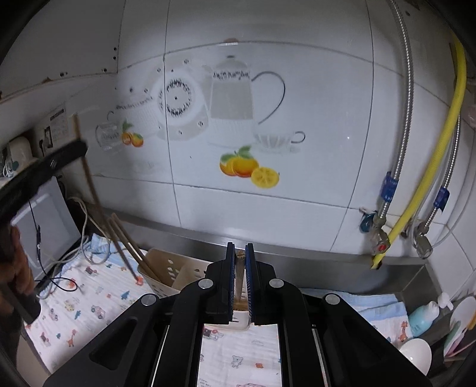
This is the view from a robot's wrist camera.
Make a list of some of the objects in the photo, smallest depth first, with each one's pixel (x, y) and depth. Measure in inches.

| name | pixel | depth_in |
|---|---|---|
| metal valve | [380, 242] | 8.6 |
| beige plastic basket | [174, 271] | 12.6 |

